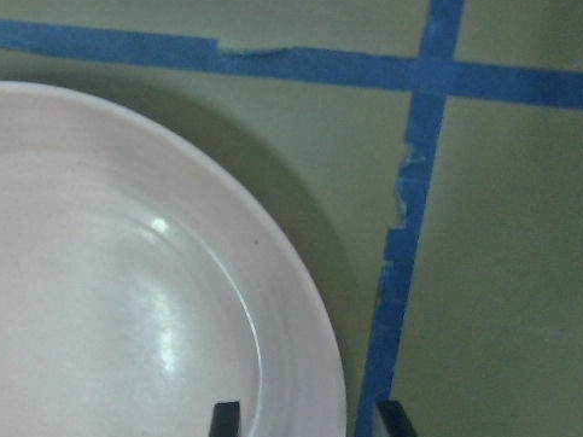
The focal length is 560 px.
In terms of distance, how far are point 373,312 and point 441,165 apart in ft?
0.172

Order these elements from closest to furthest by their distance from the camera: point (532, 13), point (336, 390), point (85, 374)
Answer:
point (532, 13) → point (336, 390) → point (85, 374)

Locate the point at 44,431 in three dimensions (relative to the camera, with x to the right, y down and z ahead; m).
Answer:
(-0.096, 0.083, 0.211)

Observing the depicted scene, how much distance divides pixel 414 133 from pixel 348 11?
0.041 m

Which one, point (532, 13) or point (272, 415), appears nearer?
point (532, 13)

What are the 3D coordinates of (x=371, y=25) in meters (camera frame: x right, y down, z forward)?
(0.023, -0.056, 0.165)

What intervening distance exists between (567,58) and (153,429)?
18.3 cm

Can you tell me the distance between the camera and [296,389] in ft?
0.617

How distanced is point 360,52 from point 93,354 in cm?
13.9

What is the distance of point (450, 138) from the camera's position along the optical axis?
17.1cm

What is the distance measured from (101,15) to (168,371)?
0.399ft

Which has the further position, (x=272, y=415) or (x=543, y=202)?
(x=272, y=415)

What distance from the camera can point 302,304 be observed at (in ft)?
0.578

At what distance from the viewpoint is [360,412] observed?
0.198 m

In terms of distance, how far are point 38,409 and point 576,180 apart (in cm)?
20.4

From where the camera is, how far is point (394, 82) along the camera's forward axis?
0.552ft

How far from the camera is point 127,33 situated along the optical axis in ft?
0.569

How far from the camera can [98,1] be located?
0.564 feet

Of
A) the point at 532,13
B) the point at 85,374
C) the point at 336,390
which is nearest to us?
the point at 532,13

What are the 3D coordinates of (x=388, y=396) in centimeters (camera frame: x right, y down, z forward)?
(3.3, 6.2, 19.5)

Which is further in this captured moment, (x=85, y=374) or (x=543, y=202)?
(x=85, y=374)

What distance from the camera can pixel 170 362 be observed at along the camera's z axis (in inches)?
7.77

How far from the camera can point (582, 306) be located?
0.179 metres
